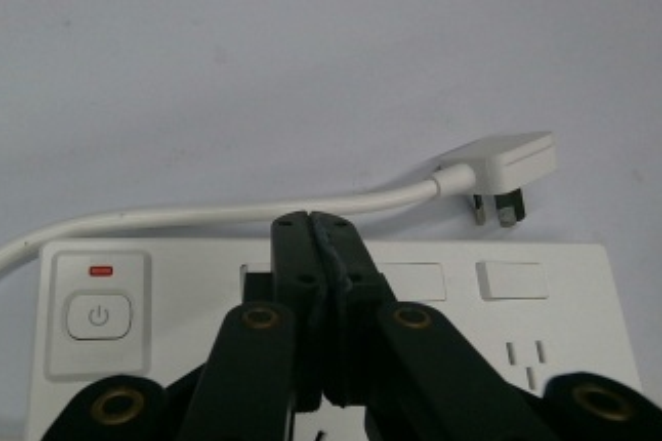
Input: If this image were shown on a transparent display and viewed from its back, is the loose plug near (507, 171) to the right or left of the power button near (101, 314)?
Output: Left.
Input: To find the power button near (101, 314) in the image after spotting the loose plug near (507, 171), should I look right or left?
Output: Left.
